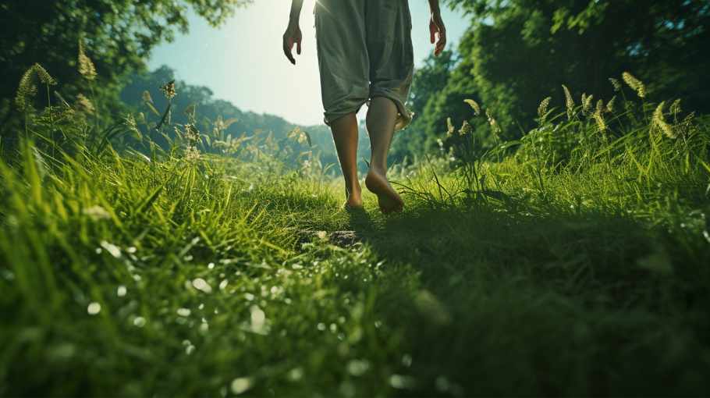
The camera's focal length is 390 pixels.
how long is the grass seed head near (26, 89)
10.0cm.

